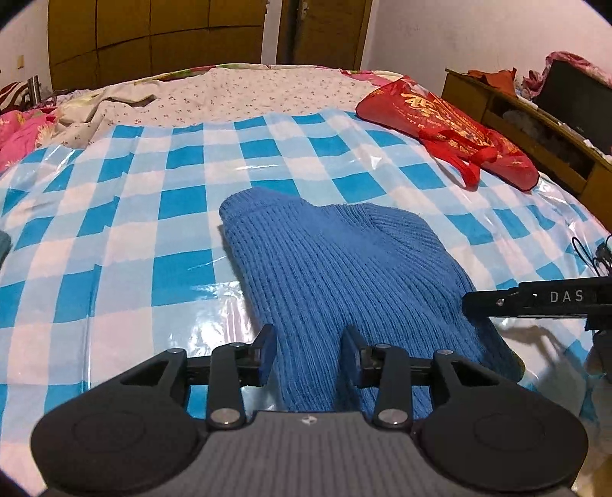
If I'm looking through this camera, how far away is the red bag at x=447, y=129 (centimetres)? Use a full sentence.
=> The camera sees the red bag at x=447, y=129 at a depth of 48.7 cm.
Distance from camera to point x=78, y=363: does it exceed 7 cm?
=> yes
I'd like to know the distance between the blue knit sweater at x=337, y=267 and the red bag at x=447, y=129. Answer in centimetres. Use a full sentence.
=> Measured point to point, the blue knit sweater at x=337, y=267 and the red bag at x=447, y=129 are 48.5 cm apart.
